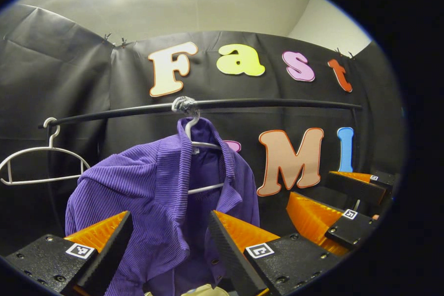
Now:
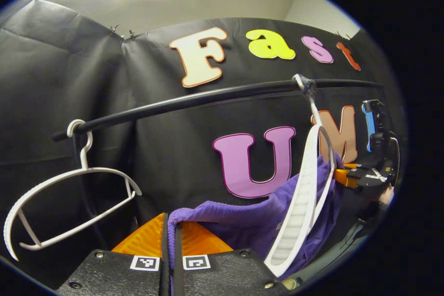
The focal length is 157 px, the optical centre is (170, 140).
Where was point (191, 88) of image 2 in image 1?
[155, 98]
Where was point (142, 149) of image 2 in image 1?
[109, 143]
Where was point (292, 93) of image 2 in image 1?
[246, 110]
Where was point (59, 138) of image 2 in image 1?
[40, 127]
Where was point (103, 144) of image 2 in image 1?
[78, 134]
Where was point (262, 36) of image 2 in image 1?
[235, 51]
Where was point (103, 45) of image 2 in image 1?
[93, 53]
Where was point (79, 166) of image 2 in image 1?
[47, 146]
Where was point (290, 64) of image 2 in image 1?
[255, 80]
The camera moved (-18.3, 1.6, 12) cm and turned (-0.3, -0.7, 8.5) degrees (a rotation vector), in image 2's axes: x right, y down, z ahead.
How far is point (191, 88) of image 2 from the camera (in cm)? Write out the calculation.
Match in image 1: (155, 98)
Lens distortion: too large to triangulate
Depth by eye ≈ 60.4 cm
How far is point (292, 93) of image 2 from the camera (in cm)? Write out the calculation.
Match in image 1: (246, 110)
Lens distortion: too large to triangulate
Depth by eye ≈ 45.9 cm
